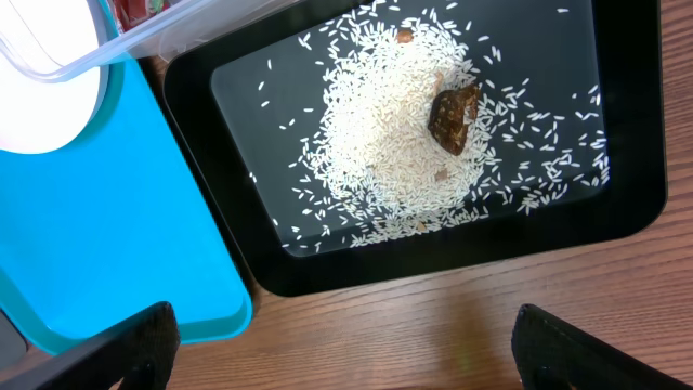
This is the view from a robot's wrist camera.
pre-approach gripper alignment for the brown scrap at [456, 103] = right: 0.068 m and up: 0.033 m
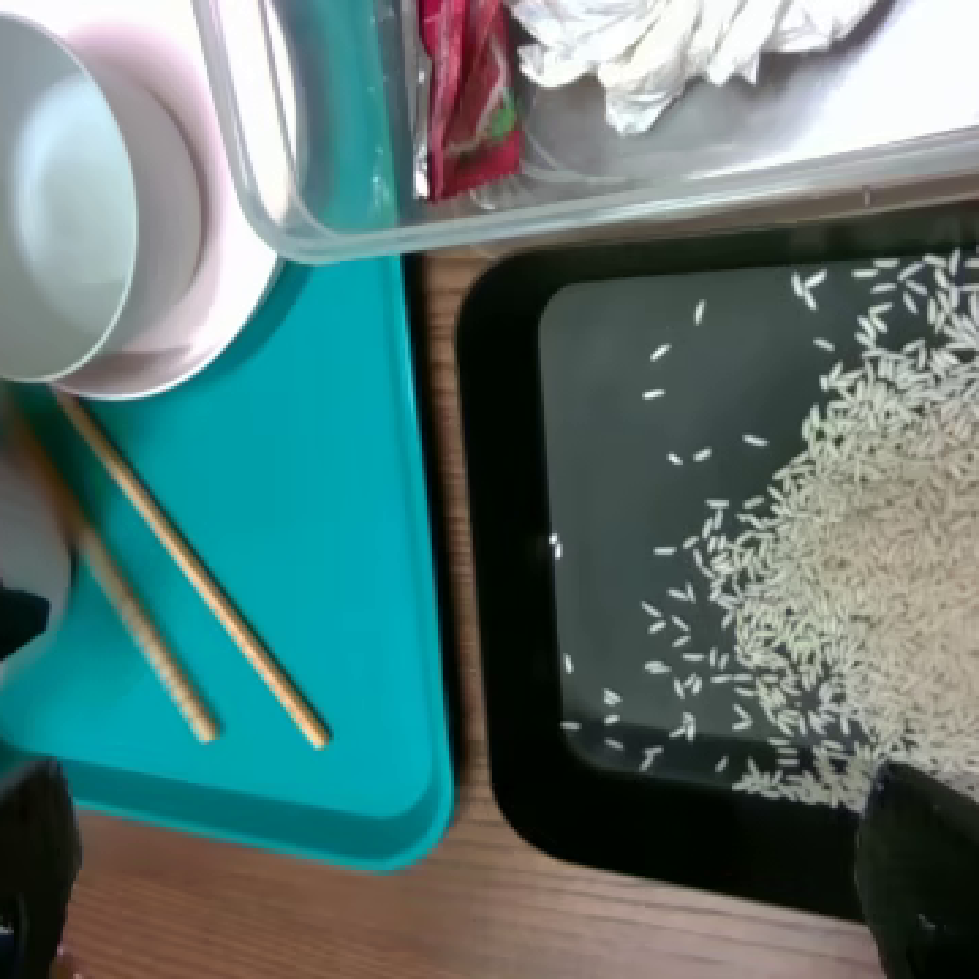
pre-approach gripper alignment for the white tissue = right: 0.047 m and up: 0.080 m
